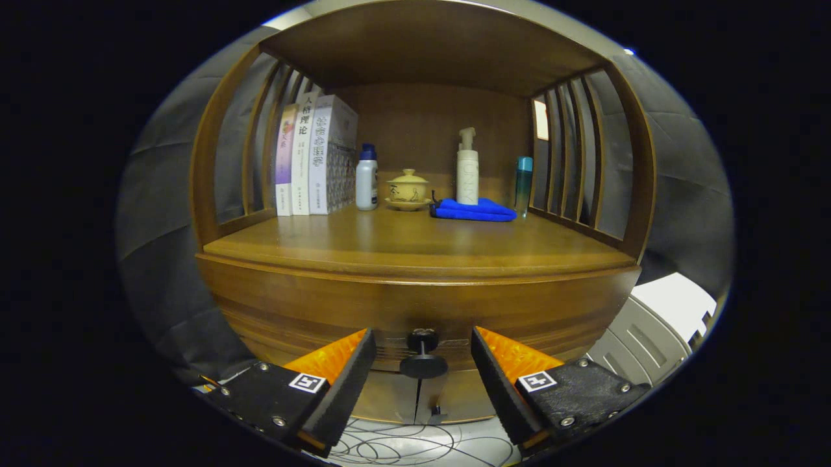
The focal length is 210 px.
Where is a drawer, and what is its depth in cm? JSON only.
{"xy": [292, 311], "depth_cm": 14.9}
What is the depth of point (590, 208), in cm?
25.9
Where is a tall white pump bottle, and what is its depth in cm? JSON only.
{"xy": [467, 170], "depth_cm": 38.0}
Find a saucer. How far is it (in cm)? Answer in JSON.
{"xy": [407, 206], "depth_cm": 36.8}
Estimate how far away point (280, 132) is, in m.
0.256
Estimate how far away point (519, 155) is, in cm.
44.4
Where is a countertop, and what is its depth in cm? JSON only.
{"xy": [389, 250], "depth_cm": 18.6}
